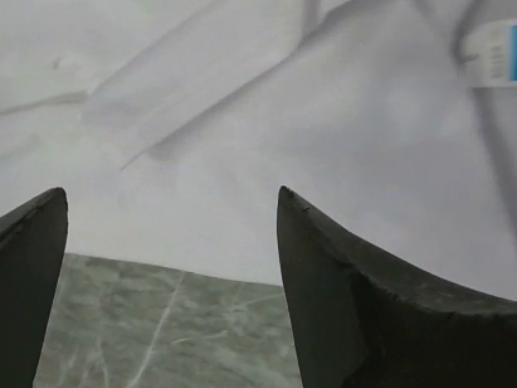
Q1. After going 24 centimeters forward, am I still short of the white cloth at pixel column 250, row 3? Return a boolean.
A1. False

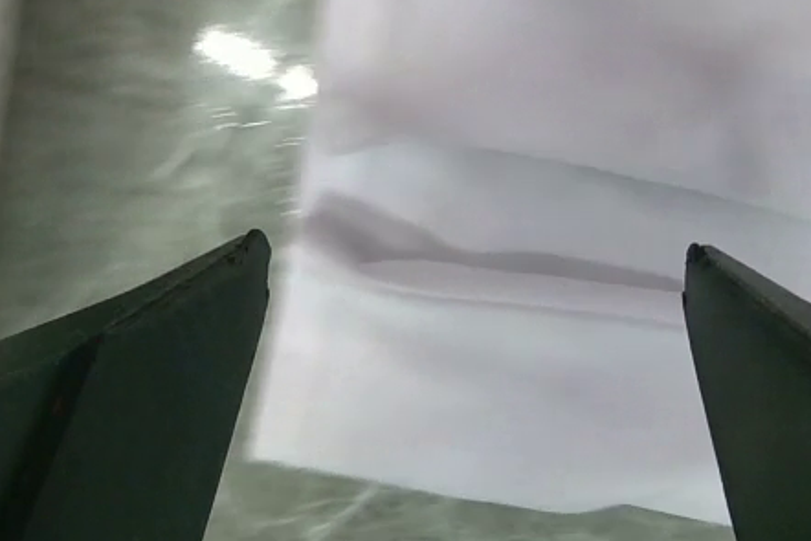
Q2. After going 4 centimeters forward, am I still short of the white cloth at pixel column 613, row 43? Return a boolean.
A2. True

